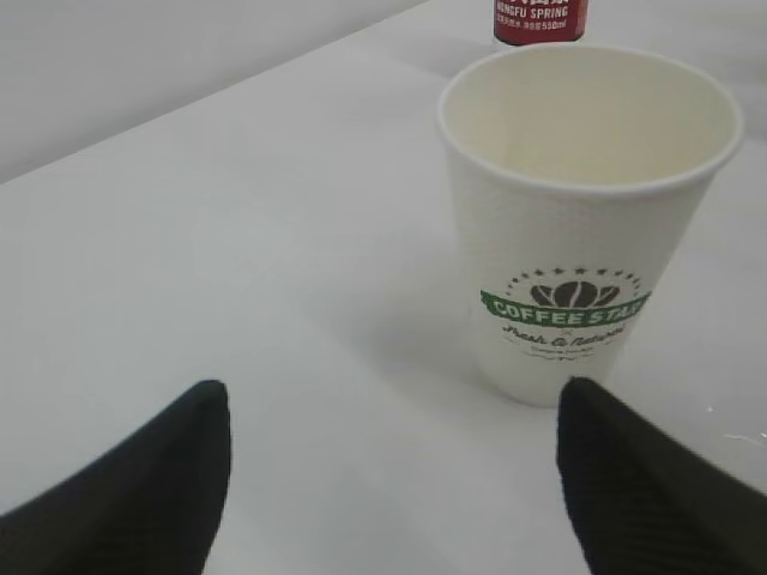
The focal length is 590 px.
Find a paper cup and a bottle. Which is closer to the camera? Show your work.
Paper cup: at (587, 150), depth ≈ 21.9 cm
Bottle: at (523, 20), depth ≈ 40.4 cm
Compare the depths: 21.9 < 40.4
Closer to the camera: paper cup
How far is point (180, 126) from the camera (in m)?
0.436
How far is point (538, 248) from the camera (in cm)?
16.7
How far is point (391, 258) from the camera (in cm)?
31.0
